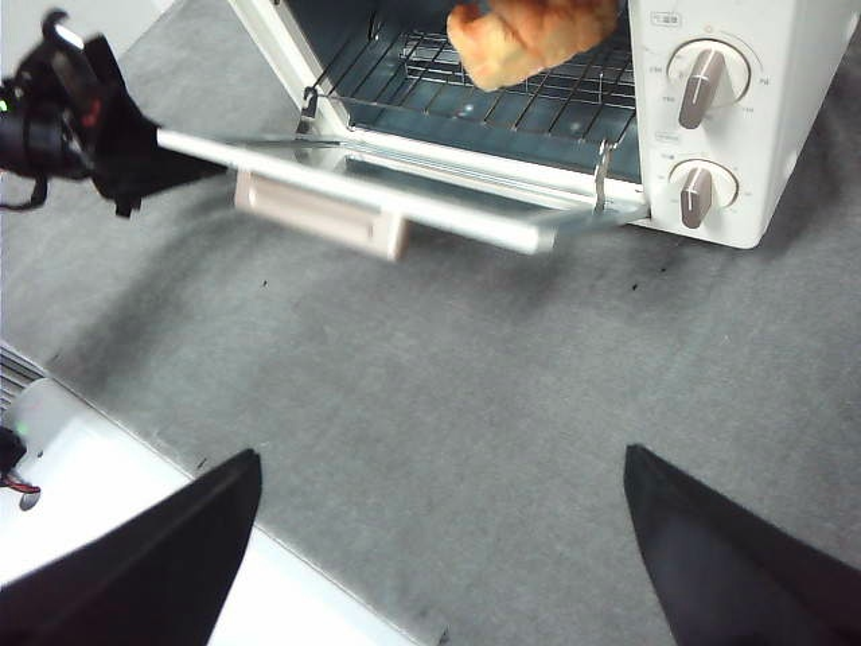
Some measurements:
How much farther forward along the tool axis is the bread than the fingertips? 9.5 inches
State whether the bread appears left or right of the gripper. right
